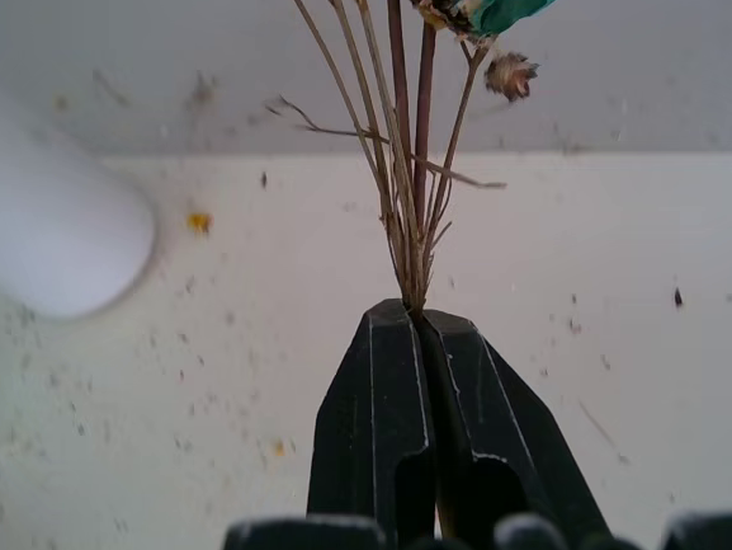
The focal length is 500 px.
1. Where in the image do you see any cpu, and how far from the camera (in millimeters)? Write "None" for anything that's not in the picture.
None
